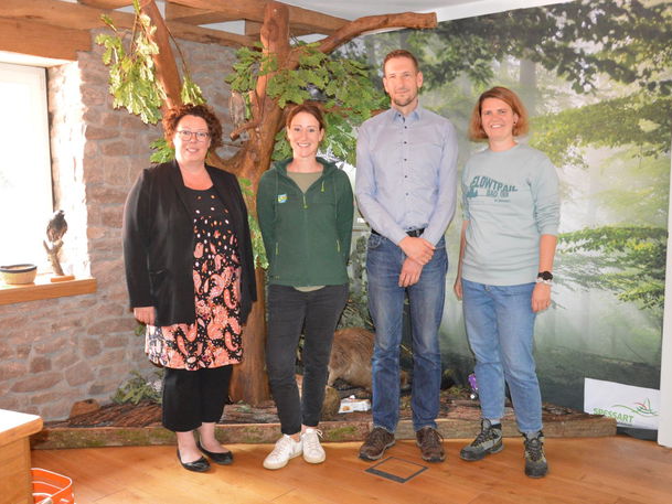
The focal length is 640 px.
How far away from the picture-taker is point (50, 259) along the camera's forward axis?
3.71 m

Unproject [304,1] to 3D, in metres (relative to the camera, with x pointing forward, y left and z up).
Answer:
(4.00, 0.20, 1.57)

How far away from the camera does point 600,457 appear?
3.22 meters

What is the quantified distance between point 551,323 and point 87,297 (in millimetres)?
2848

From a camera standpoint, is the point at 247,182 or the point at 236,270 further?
the point at 247,182

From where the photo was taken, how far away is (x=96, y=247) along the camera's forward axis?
3884 mm

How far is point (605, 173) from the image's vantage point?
3.66 metres

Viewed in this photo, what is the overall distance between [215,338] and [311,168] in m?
0.88

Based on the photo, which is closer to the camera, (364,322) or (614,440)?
(614,440)

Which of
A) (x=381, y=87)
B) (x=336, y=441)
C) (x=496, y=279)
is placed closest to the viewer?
(x=496, y=279)

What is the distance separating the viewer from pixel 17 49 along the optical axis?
11.3 feet

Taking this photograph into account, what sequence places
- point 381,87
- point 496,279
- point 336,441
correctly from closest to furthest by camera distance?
point 496,279
point 336,441
point 381,87

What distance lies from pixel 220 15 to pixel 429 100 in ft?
4.95

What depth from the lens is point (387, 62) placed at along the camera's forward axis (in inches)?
111

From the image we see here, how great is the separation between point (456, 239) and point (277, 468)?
2086 mm

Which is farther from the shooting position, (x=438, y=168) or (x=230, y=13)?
(x=230, y=13)

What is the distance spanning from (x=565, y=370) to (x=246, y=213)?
2269 mm

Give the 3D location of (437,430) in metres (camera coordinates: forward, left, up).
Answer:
(3.29, -0.53, -0.93)

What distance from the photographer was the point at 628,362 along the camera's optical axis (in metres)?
3.68

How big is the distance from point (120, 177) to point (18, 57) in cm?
86

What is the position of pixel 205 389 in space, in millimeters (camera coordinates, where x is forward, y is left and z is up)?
(2972, 607, -643)

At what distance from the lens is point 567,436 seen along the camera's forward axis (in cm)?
348

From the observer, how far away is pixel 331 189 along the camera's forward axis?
2.88 meters
